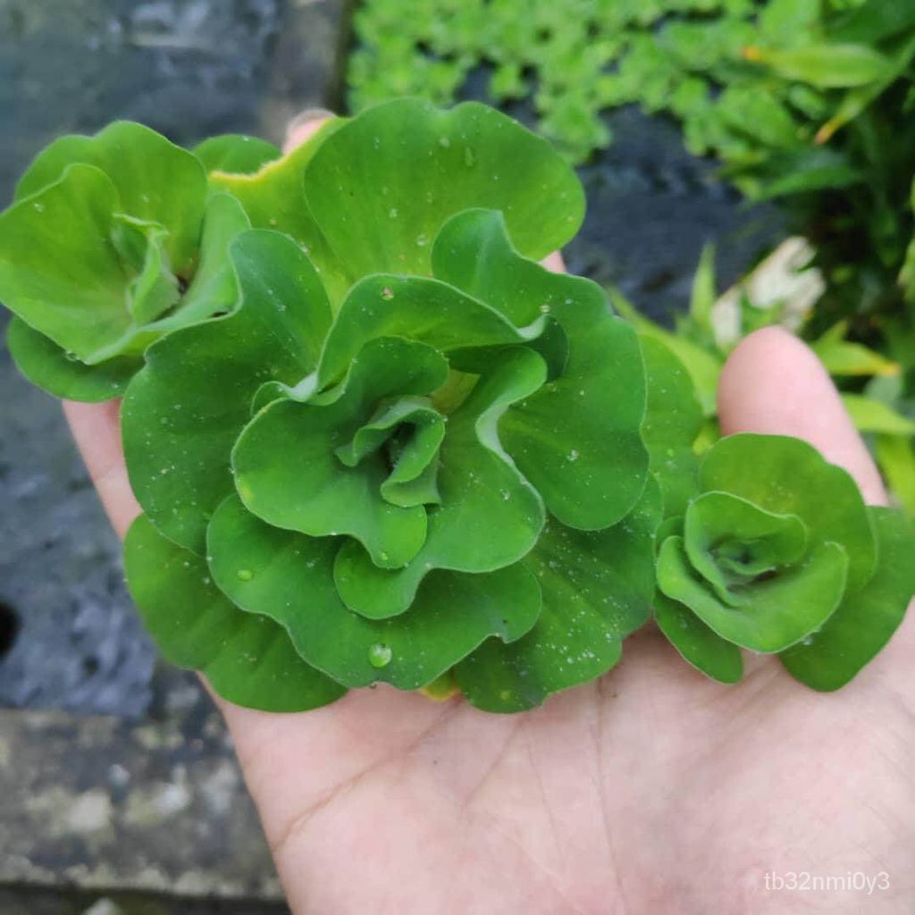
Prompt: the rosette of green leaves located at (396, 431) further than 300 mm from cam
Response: No

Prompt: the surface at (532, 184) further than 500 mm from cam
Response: No

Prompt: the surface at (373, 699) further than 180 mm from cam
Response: Yes

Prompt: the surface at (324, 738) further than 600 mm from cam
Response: No

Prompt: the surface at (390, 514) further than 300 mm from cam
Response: No

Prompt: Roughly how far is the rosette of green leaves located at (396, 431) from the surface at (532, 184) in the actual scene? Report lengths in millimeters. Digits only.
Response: 44

